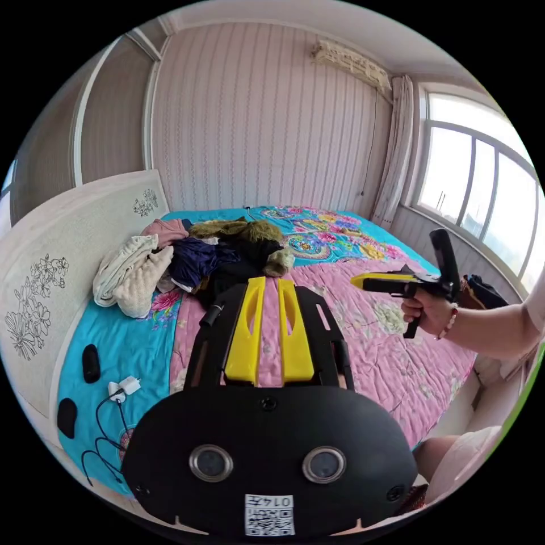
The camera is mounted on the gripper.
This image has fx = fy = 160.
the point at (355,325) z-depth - 55 cm
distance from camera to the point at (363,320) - 57 cm
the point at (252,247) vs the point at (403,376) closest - the point at (403,376)
